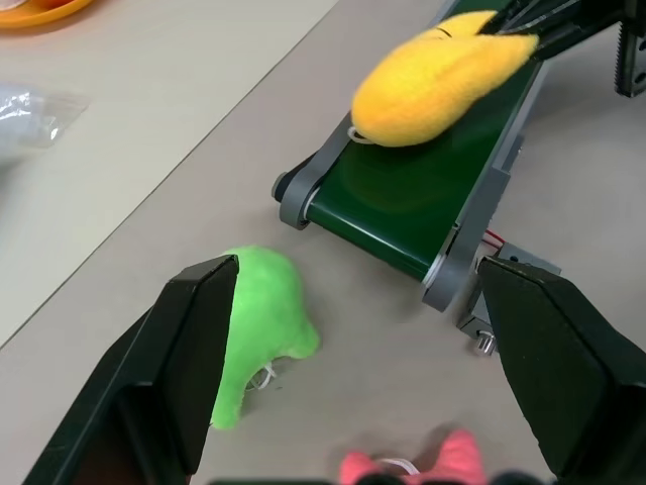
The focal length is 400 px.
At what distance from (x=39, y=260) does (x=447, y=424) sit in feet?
0.974

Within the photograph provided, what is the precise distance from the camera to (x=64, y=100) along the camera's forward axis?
35.1 cm

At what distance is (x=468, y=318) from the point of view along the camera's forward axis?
0.245 m

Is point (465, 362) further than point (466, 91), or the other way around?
point (465, 362)

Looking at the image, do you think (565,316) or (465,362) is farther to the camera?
(465,362)

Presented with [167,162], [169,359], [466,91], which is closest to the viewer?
[169,359]

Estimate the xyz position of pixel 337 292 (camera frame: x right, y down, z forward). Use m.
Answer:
(0.011, 0.033, 0.273)

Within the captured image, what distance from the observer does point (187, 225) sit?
296 millimetres

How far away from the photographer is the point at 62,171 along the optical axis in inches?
12.47

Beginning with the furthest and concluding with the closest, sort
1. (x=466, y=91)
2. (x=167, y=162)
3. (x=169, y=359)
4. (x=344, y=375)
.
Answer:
1. (x=167, y=162)
2. (x=344, y=375)
3. (x=466, y=91)
4. (x=169, y=359)

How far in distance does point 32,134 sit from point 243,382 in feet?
0.929

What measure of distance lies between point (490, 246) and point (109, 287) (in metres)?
0.270

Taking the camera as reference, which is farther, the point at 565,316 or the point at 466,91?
the point at 466,91

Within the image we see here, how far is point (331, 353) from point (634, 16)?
0.245 metres

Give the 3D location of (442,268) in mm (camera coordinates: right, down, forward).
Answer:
(64, 12, 208)

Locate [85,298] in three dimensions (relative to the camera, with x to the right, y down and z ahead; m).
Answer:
(-0.161, 0.037, 0.270)

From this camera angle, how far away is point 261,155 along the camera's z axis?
32.6cm

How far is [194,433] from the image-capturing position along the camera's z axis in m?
0.073

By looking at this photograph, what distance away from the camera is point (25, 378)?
246mm

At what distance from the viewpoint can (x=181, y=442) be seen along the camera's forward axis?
0.222ft

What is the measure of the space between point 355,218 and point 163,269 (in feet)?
0.476

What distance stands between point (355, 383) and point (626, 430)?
0.649 ft

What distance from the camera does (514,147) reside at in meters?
0.244
